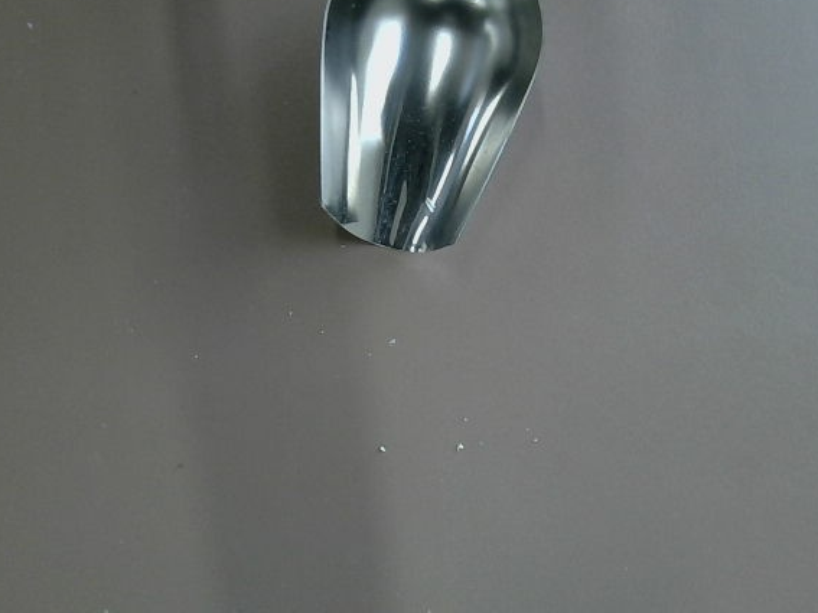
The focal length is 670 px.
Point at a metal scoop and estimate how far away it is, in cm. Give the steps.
Location: (434, 15)
Endpoints: (323, 76), (524, 95)
Apparent size = sqrt((524 - 323)^2 + (95 - 76)^2) = 202 px
Physical size: about 9.2 cm
Distance = focal length * physical size / apparent size = 670 * 9.2 / 202 = 30.5 cm
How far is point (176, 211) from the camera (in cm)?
34.3
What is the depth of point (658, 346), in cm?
33.2
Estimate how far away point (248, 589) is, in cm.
34.8
